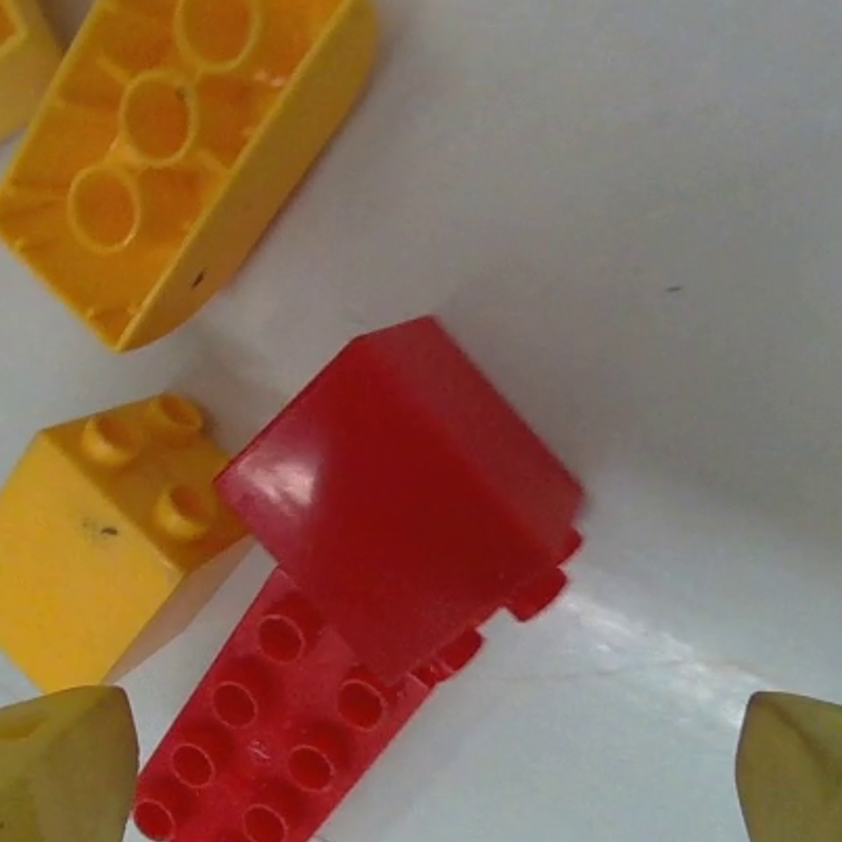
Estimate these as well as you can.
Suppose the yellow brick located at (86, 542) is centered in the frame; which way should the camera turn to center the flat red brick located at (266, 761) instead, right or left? right
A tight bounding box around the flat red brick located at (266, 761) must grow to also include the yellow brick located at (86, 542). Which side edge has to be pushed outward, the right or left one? left
